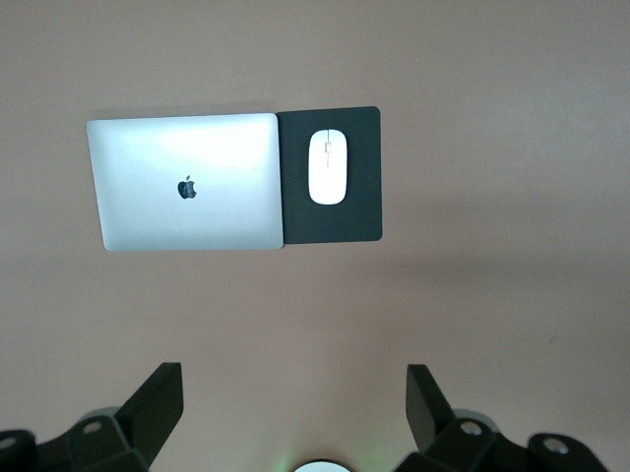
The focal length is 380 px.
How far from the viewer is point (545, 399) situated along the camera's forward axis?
2.181ft

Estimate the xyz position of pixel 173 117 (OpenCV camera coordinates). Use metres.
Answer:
(-0.224, -0.190, 0.588)

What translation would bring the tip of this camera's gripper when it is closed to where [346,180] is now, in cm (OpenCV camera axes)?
(5.6, -15.6, 43.7)

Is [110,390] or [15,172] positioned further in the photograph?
[110,390]

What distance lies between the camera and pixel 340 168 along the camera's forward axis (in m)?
0.59

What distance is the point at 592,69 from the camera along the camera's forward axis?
0.55 meters

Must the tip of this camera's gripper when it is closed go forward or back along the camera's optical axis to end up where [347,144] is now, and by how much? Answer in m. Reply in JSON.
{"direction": "forward", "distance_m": 0.425}

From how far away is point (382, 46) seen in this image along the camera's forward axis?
55.8cm

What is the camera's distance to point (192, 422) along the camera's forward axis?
0.71m

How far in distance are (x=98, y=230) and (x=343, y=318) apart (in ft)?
1.44

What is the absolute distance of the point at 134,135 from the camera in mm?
597

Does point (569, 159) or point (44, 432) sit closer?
point (569, 159)

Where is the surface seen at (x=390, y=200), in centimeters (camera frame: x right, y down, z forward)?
(11.4, -6.4, 60.6)

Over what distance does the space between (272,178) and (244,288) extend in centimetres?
19.4

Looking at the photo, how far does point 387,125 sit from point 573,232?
13.47 inches

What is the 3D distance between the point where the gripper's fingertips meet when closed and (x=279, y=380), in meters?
0.56

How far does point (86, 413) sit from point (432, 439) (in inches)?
32.02

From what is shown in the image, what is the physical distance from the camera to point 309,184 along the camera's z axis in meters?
0.60

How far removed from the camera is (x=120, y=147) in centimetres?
60.3

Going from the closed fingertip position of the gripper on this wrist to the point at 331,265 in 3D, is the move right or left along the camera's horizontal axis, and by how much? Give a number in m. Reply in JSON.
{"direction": "right", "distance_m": 0.032}

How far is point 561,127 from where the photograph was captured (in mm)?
569

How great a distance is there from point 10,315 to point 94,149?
13.79 inches

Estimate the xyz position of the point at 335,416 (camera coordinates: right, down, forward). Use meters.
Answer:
(0.031, 0.322, 0.693)

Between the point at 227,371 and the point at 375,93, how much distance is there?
532mm

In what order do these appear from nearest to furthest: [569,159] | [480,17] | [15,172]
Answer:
[480,17]
[569,159]
[15,172]

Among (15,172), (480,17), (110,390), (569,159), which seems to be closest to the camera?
(480,17)
